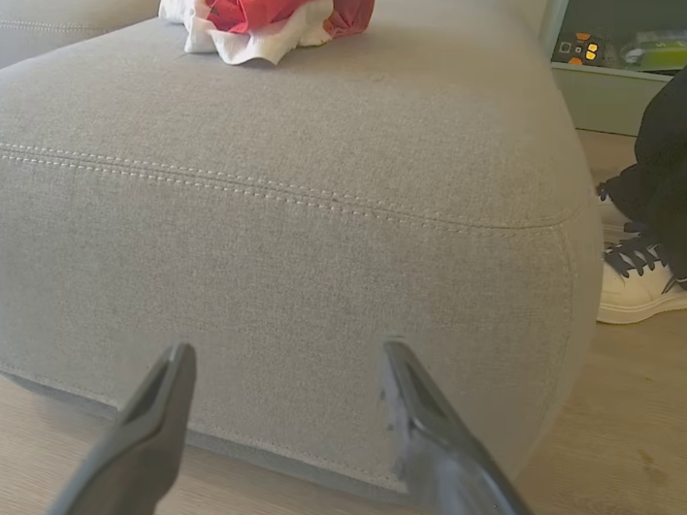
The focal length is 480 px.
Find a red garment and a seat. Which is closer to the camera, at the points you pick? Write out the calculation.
Red garment: pixel (265, 5), depth ≈ 34.7 cm
Seat: pixel (265, 209), depth ≈ 28.5 cm
Comparison: 28.5 < 34.7
Closer: seat
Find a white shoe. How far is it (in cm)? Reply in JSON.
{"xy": [643, 290], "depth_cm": 71.3}
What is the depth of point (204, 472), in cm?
50.3
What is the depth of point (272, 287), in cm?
29.8
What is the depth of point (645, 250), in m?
0.71
